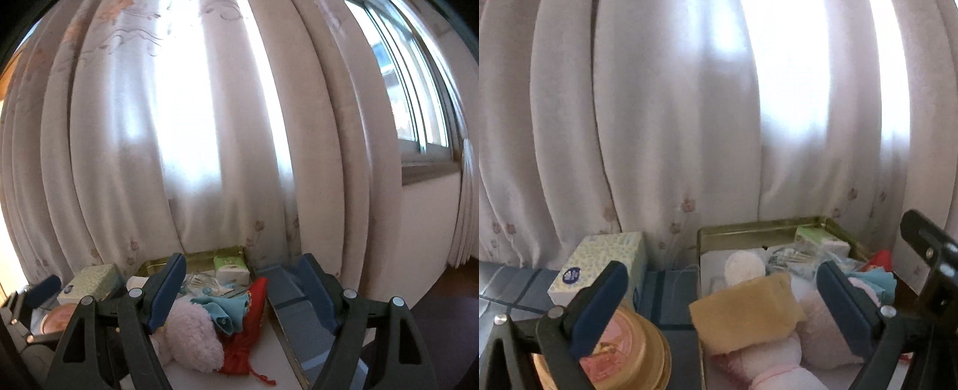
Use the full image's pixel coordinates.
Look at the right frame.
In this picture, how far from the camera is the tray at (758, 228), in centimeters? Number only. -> 31.2
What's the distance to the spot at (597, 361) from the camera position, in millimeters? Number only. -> 106
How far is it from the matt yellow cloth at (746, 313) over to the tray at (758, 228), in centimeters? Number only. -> 19.5
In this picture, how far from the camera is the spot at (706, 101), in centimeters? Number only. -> 23.1
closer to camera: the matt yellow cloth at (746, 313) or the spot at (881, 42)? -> matt yellow cloth at (746, 313)
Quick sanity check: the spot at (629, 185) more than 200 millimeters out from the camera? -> Yes.
